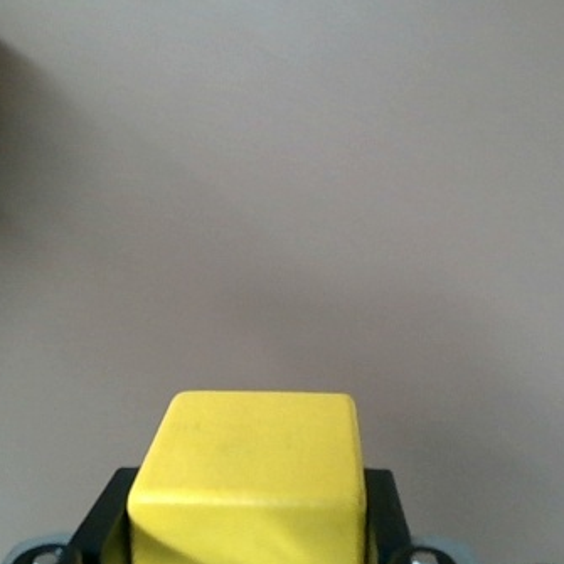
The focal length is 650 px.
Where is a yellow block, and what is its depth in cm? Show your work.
Position in the image: (246, 502)
Endpoints: (132, 531), (364, 531)
Size in the image = 364 - 132 = 232 px
Real size ≈ 4.7 cm
Distance = focal length × real size / size in the image = 650 × 4.7 / 232 = 13.2 cm
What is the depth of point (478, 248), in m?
0.41
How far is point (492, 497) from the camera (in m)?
0.43
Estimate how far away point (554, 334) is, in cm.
41.0
